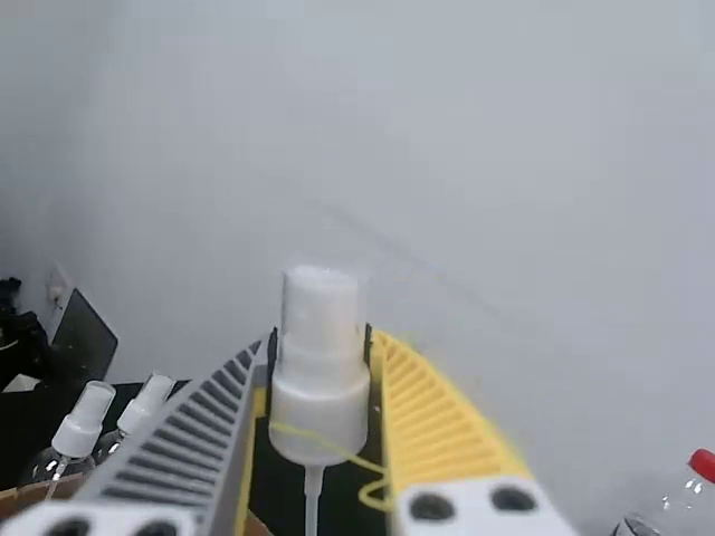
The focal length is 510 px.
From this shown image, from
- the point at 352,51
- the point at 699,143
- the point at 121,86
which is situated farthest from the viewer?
the point at 121,86

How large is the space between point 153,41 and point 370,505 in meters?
1.127

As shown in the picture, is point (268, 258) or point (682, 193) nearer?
point (682, 193)

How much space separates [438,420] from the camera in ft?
0.323

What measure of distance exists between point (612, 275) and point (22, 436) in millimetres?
689

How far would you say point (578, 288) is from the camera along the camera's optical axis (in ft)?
2.232

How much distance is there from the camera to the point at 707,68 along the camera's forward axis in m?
0.613

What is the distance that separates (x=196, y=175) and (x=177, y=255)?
191mm

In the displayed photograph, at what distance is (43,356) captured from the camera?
1.525 metres

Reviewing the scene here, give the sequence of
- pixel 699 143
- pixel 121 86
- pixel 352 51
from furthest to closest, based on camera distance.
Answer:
pixel 121 86 > pixel 352 51 > pixel 699 143

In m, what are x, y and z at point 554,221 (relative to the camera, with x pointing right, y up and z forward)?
(0.290, 0.056, 0.700)

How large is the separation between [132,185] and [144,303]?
292mm

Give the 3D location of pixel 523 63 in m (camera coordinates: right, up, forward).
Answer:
(0.258, 0.285, 0.731)

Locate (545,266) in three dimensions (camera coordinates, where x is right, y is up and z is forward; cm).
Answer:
(27.9, -0.6, 70.3)

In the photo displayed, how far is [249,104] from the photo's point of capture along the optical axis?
3.438 ft

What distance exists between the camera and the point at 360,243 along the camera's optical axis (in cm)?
88.1

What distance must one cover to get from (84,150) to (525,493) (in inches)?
60.28

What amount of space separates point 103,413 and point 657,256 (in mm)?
631

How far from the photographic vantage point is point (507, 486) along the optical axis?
7.7 centimetres

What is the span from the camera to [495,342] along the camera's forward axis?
0.730m

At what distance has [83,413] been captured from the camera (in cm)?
31.9

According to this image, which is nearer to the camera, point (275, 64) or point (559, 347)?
point (559, 347)
